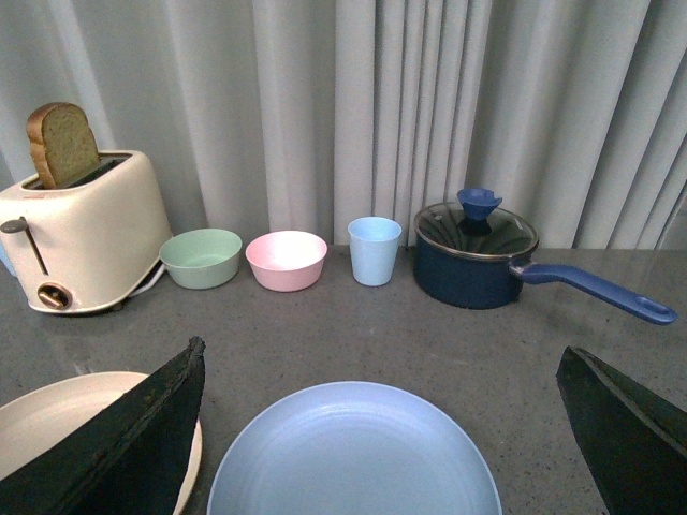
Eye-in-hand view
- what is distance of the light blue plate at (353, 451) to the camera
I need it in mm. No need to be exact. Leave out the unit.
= 387
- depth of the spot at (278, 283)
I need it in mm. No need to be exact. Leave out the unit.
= 594
